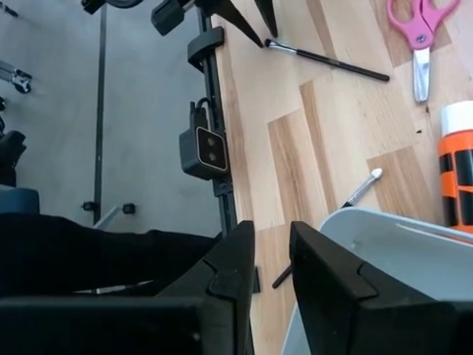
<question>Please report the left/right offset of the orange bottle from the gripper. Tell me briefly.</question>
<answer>0.139 m right, approximately.</answer>
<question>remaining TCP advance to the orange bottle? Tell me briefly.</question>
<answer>About 0.104 m, forward only.</answer>
